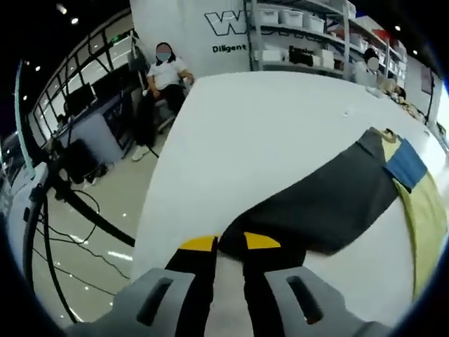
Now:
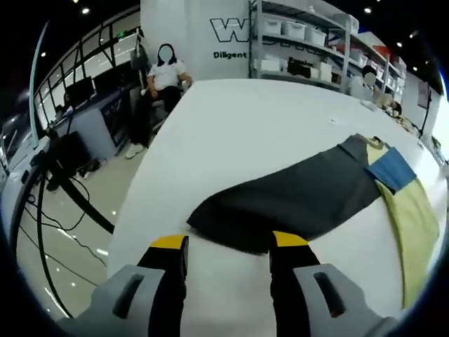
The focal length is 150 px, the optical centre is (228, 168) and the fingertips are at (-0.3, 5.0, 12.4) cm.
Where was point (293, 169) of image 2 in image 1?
[317, 175]
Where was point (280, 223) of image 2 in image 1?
[306, 234]
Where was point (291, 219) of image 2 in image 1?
[317, 229]
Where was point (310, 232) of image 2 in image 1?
[336, 242]
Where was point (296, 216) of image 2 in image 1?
[322, 226]
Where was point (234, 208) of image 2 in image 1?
[265, 223]
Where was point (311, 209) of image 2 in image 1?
[339, 218]
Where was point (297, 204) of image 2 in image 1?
[325, 215]
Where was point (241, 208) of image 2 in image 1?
[271, 225]
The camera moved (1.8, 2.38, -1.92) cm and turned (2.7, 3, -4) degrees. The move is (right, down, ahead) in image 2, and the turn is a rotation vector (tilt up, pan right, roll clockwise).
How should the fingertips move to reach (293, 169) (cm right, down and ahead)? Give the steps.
In image 1: (317, 175)
Lens distortion: large, but it mostly cancels out here
Corrected for the turn = (317, 175) rotated by (-2.7, -3, 4) degrees = (306, 188)
Parallax in y = 188 − 169 = 19 px
Pixels from centre = 188 − 168 = 20 px
Depth = (focal length × move down − pixels from centre × move ahead) / parallax = (150 × 2.38 − 20 × (-1.92)) / 19 = (357 − (-38.4)) / 19 = 395.4 / 19 = 20.8 cm
Right of the camera ≈ 9.8 cm
Down from the camera ≈ 0.2 cm
From the fingertips = (right, down, depth) − fingertips = (9.8, 0.2, 20.8) − (-0.3, 5.0, 12.4) = (10.1, -4.8, 8.4) cm
Between the fingers? no
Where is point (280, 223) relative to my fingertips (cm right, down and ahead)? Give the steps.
In image 1: (306, 234)
Lens distortion: too large to triangulate
Depth by eye ≈ 13.7 cm
Right of the camera ≈ 5.3 cm
Down from the camera ≈ 5.6 cm
From the fingertips = (right, down, depth) − fingertips = (5.3, 5.6, 13.7) − (-0.3, 5.0, 12.4) = (5.6, 0.6, 1.3) cm
Between the fingers? no
